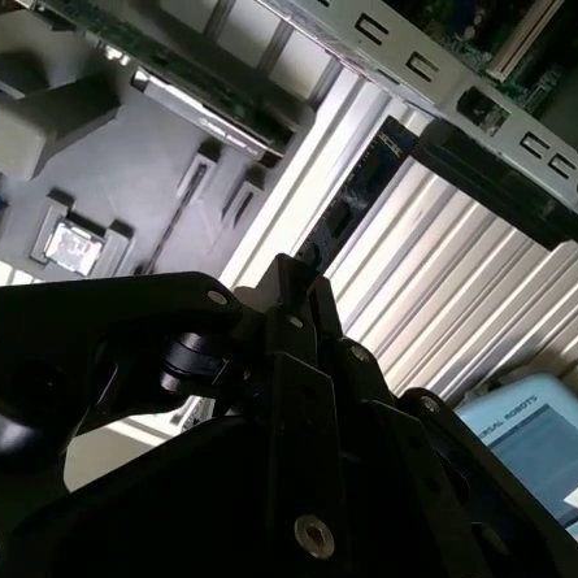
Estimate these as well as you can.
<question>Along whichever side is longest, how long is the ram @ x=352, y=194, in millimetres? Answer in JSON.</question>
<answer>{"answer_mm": 44}</answer>
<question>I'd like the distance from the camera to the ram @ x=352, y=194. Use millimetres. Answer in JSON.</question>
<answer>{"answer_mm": 147}</answer>
